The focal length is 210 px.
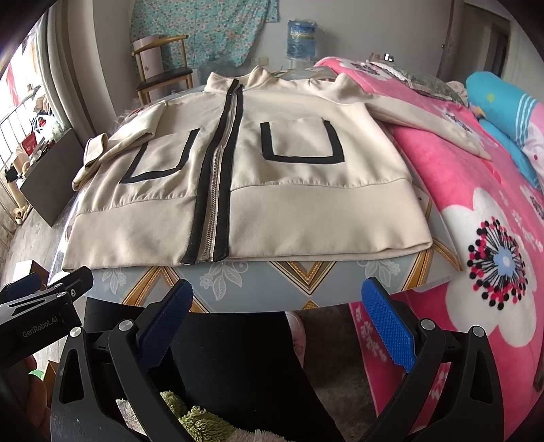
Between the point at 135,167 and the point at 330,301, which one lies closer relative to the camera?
the point at 330,301

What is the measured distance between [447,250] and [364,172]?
135mm

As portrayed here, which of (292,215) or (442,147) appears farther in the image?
(442,147)

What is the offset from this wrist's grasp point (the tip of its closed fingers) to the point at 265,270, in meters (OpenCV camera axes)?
(-0.012, 0.005, 0.046)

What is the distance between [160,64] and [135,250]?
1.900 meters

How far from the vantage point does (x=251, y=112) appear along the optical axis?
349mm

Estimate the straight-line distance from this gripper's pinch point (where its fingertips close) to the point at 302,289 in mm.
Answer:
49

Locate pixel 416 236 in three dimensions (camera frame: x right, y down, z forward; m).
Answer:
(0.136, 0.014, 0.172)

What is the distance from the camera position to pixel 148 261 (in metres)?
0.167

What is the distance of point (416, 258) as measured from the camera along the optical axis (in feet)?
0.574

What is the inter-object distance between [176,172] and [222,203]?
0.291ft

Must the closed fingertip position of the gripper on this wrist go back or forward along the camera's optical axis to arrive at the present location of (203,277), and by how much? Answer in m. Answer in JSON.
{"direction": "forward", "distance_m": 0.042}

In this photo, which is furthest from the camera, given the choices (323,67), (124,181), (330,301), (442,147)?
(323,67)

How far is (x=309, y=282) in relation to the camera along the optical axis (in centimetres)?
17.2

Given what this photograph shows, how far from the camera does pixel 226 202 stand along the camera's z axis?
20.7cm

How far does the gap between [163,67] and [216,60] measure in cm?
48.7

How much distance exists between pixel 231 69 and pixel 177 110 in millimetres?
1583

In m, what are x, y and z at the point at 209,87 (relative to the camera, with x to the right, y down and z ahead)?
(-0.174, -0.343, 0.432)

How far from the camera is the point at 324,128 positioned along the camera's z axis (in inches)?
11.71

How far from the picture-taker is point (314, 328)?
596 millimetres

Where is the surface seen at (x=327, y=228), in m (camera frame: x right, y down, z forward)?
(0.047, 0.006, 0.191)

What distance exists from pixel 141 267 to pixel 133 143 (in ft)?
0.824

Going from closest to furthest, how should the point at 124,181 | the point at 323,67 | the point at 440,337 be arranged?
1. the point at 440,337
2. the point at 124,181
3. the point at 323,67

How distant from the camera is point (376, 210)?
19.9 cm

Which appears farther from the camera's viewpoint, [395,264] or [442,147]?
[442,147]

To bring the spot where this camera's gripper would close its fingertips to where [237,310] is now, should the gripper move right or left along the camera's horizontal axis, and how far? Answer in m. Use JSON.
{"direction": "left", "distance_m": 0.034}

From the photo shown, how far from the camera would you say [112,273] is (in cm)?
16.5
